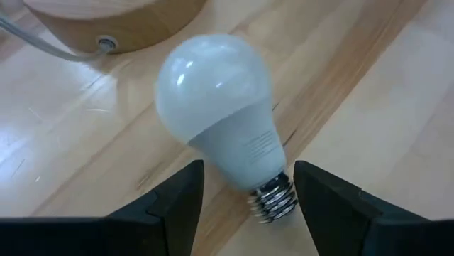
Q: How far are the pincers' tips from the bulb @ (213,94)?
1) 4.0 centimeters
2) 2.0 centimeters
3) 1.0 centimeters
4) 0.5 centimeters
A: 1) 4.0 centimeters
